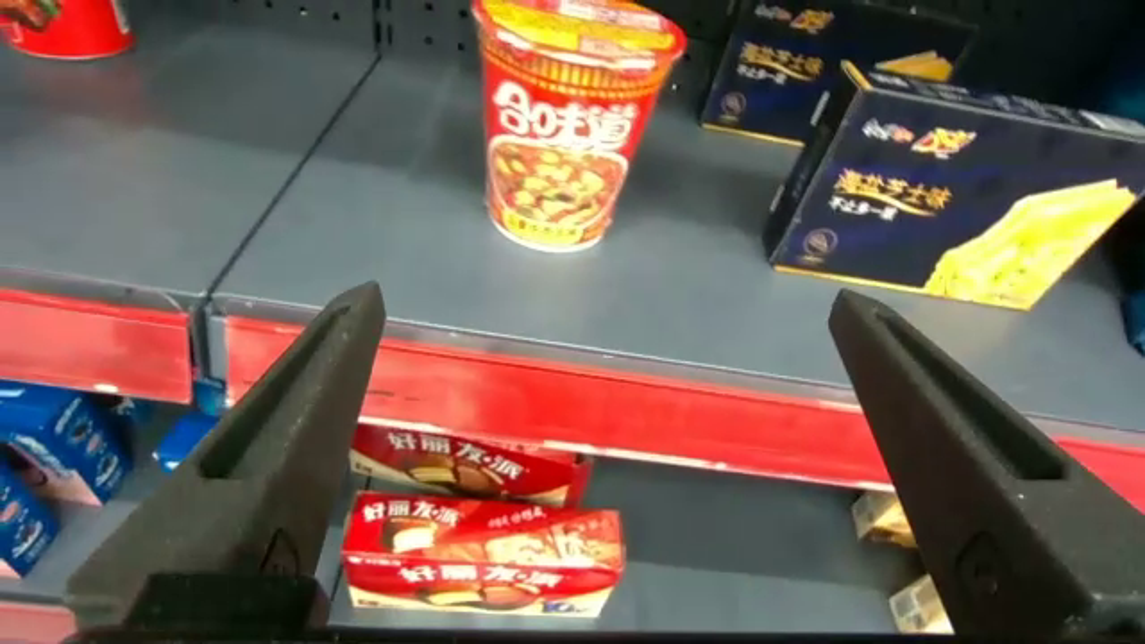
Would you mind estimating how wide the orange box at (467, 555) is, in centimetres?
11.0 cm
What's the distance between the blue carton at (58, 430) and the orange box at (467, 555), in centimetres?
40.9 cm
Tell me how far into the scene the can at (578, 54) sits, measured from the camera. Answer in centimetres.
23.4 cm
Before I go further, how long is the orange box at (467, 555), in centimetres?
25.0 cm
